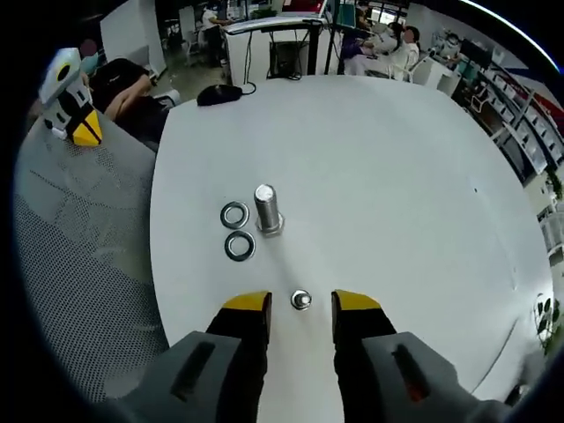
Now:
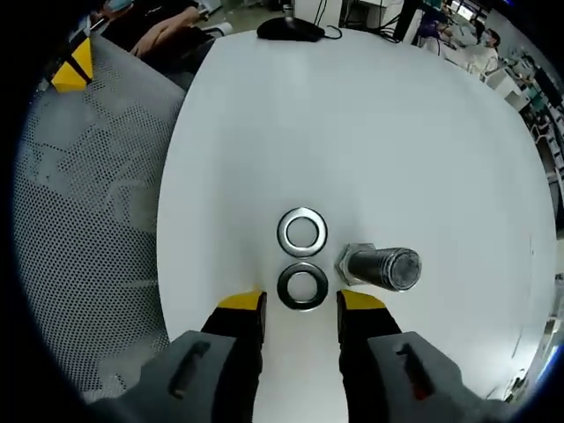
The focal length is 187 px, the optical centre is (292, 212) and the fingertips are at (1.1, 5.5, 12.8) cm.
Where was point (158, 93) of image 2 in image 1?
[136, 156]
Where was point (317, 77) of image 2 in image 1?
[251, 124]
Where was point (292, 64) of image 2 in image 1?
[227, 121]
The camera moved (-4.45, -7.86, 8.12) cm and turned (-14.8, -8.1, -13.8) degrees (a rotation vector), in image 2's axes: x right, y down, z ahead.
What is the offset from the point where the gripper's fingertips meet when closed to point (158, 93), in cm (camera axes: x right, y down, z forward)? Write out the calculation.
Match in image 1: (136, 156)
Lens distortion: too large to triangulate
Depth ≈ 14.7 cm
Right of the camera ≈ -16.3 cm
Down from the camera ≈ -14.3 cm
Offset = (right, down, depth) − fingertips = (-16.3, -14.3, 14.7) − (1.1, 5.5, 12.8) = (-17.4, -19.8, 1.9) cm
Between the fingers? no
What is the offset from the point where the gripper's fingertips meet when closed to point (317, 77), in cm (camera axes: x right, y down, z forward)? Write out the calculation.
Match in image 1: (251, 124)
Lens distortion: too large to triangulate
Depth ≈ 17.7 cm
Right of the camera ≈ 2.9 cm
Down from the camera ≈ -15.8 cm
Offset = (right, down, depth) − fingertips = (2.9, -15.8, 17.7) − (1.1, 5.5, 12.8) = (1.8, -21.3, 4.9) cm
Between the fingers? no
